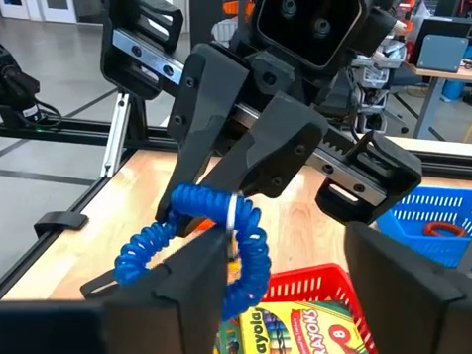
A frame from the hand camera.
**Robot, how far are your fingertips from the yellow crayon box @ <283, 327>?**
Around 18.1 cm.

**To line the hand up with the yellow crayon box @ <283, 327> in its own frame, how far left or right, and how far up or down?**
Right 1.2 cm, then down 14.7 cm.

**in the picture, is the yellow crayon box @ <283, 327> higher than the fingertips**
No.

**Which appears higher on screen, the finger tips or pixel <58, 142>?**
Pixel <58, 142>.

